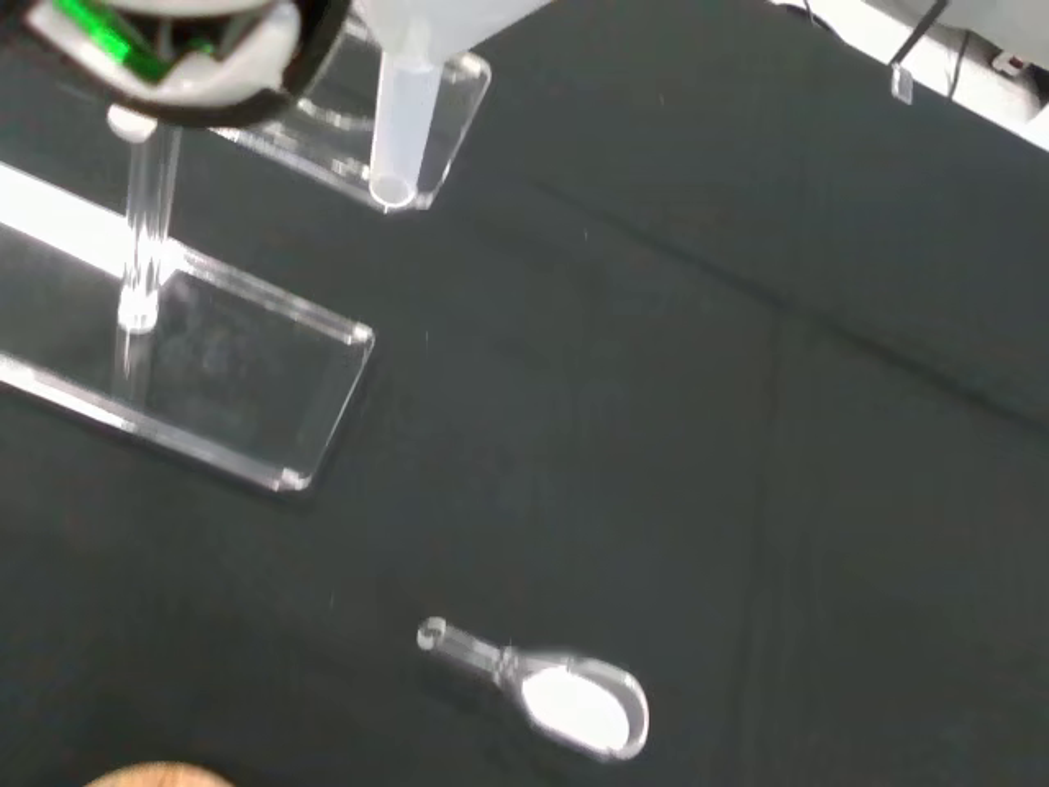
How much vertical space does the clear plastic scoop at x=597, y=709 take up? Around 2.0 cm
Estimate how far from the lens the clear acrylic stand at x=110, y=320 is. Around 44.9 cm
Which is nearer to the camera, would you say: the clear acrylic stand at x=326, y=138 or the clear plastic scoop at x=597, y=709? The clear plastic scoop
